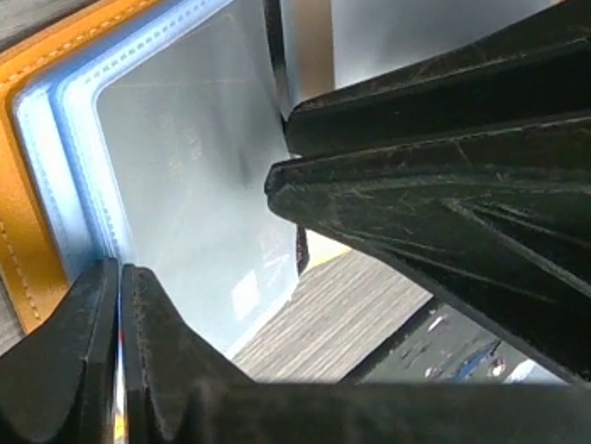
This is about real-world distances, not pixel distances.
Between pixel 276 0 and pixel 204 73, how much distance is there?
0.082 feet

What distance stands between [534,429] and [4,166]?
0.104 m

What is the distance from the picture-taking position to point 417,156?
0.146m

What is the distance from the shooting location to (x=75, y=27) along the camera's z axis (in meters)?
0.122

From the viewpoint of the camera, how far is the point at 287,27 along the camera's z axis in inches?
6.38

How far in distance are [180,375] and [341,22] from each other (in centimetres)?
10.7

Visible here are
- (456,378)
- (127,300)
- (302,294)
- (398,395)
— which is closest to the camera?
(398,395)

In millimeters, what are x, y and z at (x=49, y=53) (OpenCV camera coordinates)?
(-42, -29, 120)

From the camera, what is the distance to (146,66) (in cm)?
13.1

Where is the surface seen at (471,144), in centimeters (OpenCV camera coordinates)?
(3.1, -1.4, 14.2)

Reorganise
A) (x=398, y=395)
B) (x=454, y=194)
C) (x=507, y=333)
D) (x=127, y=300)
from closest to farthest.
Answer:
(x=398, y=395) → (x=127, y=300) → (x=454, y=194) → (x=507, y=333)

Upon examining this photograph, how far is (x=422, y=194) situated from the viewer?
0.147m

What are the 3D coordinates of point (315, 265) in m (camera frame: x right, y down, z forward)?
(0.005, 0.012, 0.211)

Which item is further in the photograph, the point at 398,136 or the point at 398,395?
the point at 398,136

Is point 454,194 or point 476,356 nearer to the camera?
point 454,194

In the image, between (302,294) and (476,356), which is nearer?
(302,294)

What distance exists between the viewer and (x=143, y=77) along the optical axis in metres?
0.132

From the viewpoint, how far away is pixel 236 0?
14.5 cm

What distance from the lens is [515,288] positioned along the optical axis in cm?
16.8

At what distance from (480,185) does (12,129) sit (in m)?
0.083

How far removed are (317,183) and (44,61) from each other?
6.0 centimetres

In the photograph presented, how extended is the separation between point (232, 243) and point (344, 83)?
0.046m

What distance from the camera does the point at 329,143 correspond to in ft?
0.565
